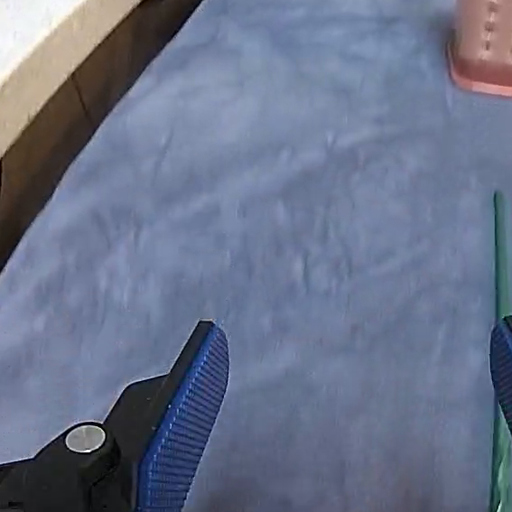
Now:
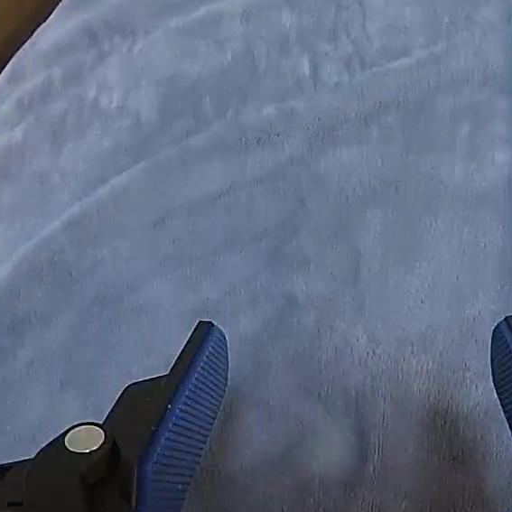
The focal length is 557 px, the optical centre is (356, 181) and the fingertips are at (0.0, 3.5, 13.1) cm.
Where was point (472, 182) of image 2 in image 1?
[445, 386]
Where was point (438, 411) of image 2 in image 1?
out of view
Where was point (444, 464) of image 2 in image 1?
out of view
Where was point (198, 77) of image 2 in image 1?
[200, 277]
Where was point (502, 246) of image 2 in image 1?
[468, 447]
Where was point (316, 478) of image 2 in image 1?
out of view
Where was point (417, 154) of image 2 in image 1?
[397, 361]
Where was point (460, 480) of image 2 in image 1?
out of view
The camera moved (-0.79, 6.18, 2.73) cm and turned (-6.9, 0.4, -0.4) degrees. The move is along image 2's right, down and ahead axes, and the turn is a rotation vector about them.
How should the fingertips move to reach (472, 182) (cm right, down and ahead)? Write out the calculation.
Match in image 1: (445, 386)
Lens distortion: too large to triangulate
Depth by eye ≈ 20.9 cm
Right of the camera = (x − centre x) × depth / focal length = (472 − 356) × 20.9 / 557 = 4.4 cm
Down from the camera = (y − centre y) × depth / focal length = (182 − 181) × 20.9 / 557 = 0.0 cm
Offset = (right, down, depth) − fingertips = (4.4, 0.0, 20.9) − (0.0, 3.5, 13.1) = (4.4, -3.5, 7.8) cm
If I closed now, would that point be between the fingertips? no
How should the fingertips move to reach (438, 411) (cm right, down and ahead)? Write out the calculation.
Match in image 1: out of view, so can't triangulate
Depth by eye ≈ 16.0 cm
Right of the camera ≈ 2.5 cm
Down from the camera ≈ 7.1 cm
Offset = (right, down, depth) − fingertips = (2.5, 7.1, 16.0) − (0.0, 3.5, 13.1) = (2.5, 3.6, 2.9) cm
If I closed now, would that point be between the fingertips? no
